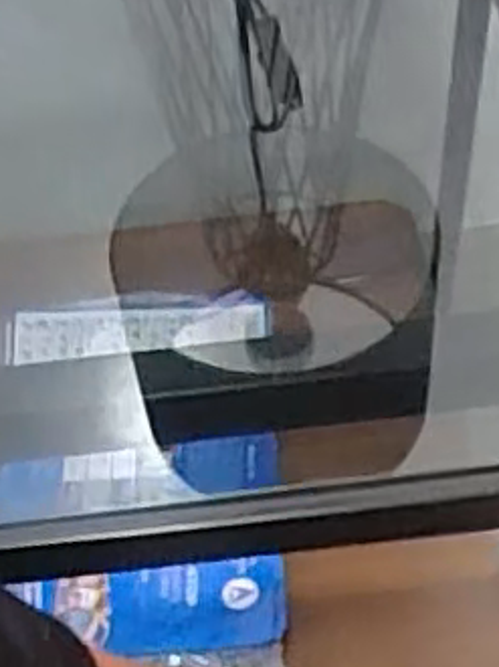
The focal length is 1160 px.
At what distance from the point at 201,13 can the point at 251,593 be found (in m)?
0.402

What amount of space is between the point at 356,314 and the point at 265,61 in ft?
1.008

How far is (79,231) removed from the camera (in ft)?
3.319

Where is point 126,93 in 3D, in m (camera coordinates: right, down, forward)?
(-0.096, -0.185, 0.905)

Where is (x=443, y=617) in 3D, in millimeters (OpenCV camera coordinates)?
(133, 195, 786)

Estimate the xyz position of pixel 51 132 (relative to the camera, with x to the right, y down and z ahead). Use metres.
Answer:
(-0.163, -0.164, 0.958)

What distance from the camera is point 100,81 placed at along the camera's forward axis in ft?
2.970

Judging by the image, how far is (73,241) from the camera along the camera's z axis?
101.8 cm

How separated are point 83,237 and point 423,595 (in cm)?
43.3

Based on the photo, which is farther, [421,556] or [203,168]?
[203,168]

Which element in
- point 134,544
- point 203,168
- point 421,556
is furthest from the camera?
point 203,168

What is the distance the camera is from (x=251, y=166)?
0.915m

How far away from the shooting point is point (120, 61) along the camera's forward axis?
882 millimetres

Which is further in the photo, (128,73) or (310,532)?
(128,73)

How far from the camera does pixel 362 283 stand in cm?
104.1

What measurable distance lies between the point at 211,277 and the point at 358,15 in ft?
0.908

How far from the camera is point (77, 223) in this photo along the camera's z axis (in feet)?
3.307

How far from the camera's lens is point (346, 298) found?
106.3cm

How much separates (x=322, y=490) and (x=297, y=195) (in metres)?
0.530

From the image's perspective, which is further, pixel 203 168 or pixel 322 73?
pixel 203 168

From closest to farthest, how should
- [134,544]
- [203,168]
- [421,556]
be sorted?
1. [134,544]
2. [421,556]
3. [203,168]

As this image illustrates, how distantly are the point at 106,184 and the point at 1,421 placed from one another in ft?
0.722

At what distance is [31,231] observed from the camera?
3.359ft
